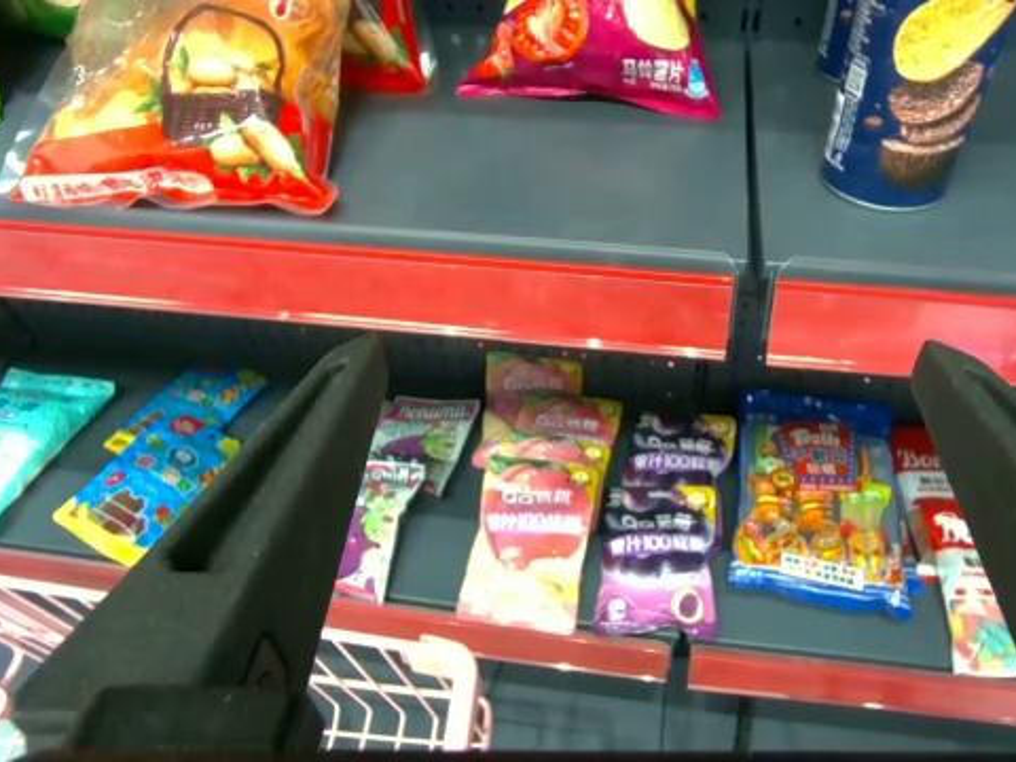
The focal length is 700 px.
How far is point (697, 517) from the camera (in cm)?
69.2
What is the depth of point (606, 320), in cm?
33.8
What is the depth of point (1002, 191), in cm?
37.9
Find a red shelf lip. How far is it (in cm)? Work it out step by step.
Location: (487, 297)
Endpoints: (325, 323), (331, 247)
Span in the image = √((331 − 325)² + (323 − 247)²) = 76 px
Actual span ≈ 3.9 cm
Distance = focal length × actual span / span in the image = 700 × 3.9 / 76 = 35.9 cm
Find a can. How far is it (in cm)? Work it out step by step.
Location: (926, 43)
Endpoints: (843, 82), (976, 110)
Span in the image = √((976 − 843)² + (110 − 82)²) = 136 px
Actual span ≈ 6.3 cm
Distance = focal length × actual span / span in the image = 700 × 6.3 / 136 = 32.4 cm
